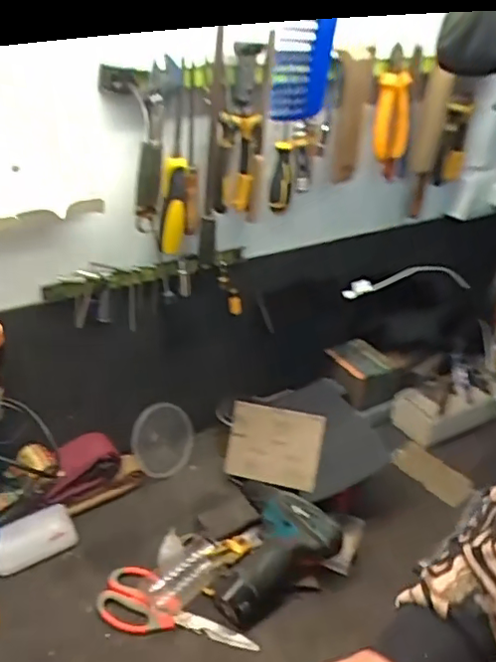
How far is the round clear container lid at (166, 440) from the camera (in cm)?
93.5
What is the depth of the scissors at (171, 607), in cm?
72.6
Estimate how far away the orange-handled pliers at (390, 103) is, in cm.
80.7
